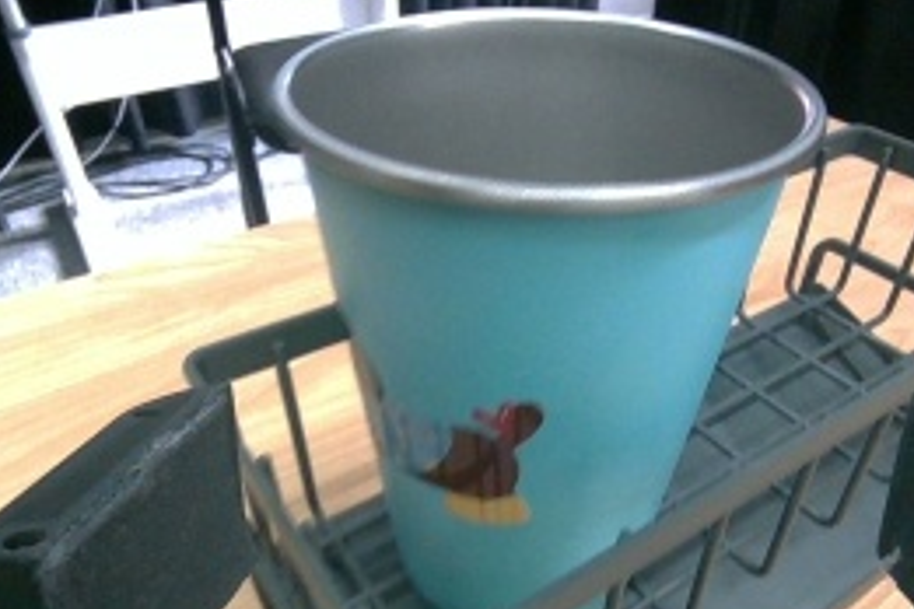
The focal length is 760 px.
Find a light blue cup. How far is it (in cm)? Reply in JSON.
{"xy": [551, 152], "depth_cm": 16.3}
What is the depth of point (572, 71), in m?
0.16
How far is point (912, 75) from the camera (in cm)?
129.1
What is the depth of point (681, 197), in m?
0.09
